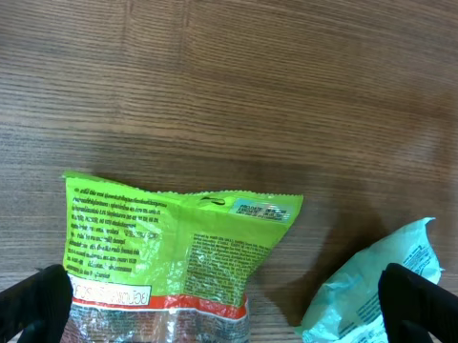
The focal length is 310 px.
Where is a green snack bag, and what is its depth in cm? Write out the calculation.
Location: (167, 249)
Opposite edges: (64, 256), (262, 261)
Size in the image = √((262 - 64)² + (261 - 256)²) = 198 px
Physical size ≈ 11.6 cm
Depth = focal length × physical size / size in the image = 310 × 11.6 / 198 = 18.2 cm
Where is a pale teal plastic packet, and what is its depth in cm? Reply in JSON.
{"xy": [343, 318], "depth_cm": 21.3}
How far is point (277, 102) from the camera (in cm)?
22.5
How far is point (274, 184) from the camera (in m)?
0.23
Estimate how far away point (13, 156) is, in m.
0.18
